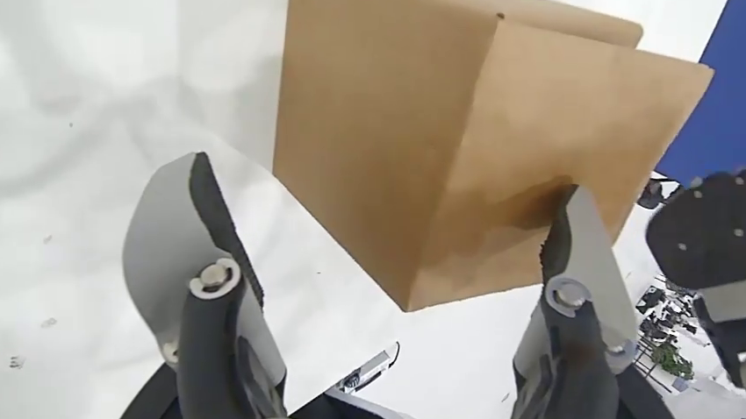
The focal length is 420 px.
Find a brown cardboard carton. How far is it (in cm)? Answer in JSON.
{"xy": [373, 109], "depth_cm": 11.0}
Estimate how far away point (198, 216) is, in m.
0.09
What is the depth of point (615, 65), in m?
0.10
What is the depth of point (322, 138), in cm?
13.1
